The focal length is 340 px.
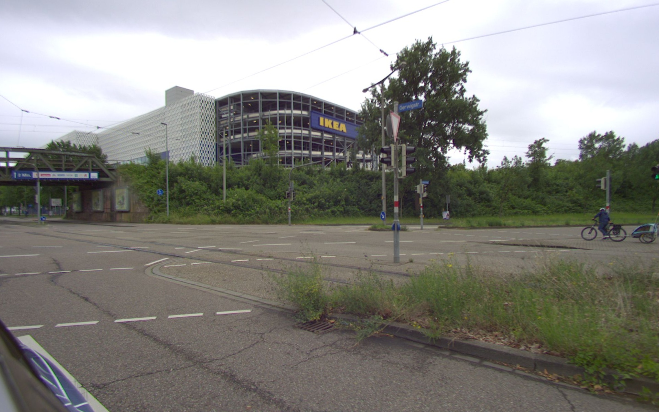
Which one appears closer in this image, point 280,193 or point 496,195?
point 280,193

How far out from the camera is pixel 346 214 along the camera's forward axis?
1520 inches

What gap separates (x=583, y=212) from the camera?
5016 centimetres

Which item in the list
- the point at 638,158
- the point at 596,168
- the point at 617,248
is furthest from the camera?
the point at 638,158

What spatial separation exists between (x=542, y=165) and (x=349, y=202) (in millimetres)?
32498

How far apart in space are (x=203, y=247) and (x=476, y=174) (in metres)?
49.7

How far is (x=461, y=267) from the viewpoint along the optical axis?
8.78m

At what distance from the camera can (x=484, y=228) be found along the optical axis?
24.3 meters

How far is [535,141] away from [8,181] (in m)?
70.4

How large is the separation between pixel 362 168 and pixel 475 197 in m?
16.6

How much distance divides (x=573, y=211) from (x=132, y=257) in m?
56.9

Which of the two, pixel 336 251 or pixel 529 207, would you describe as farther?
pixel 529 207

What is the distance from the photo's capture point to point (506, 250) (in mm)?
13091

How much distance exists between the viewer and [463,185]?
50516 mm

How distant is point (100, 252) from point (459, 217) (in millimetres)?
40735

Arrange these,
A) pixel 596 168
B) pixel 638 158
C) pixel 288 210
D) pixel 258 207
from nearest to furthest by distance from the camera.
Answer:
1. pixel 288 210
2. pixel 258 207
3. pixel 596 168
4. pixel 638 158

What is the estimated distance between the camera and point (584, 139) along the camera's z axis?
5758 cm

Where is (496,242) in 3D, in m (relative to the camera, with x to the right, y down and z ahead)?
(8.08, 1.73, 16.13)

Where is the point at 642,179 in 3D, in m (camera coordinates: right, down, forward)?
(46.47, -3.59, 50.03)

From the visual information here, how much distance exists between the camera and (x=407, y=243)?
15400mm

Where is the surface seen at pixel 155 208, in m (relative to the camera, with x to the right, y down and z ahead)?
(-18.37, 0.39, 37.26)

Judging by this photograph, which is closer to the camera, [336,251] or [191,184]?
[336,251]

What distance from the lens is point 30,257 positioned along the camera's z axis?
1130 centimetres
